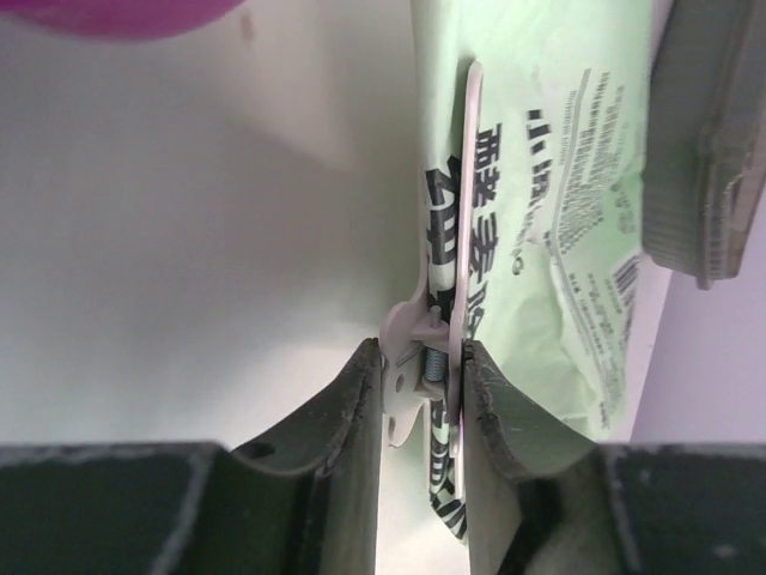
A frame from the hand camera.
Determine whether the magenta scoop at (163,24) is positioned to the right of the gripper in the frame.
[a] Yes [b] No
[b]
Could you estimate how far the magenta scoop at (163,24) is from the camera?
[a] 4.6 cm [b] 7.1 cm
[b]
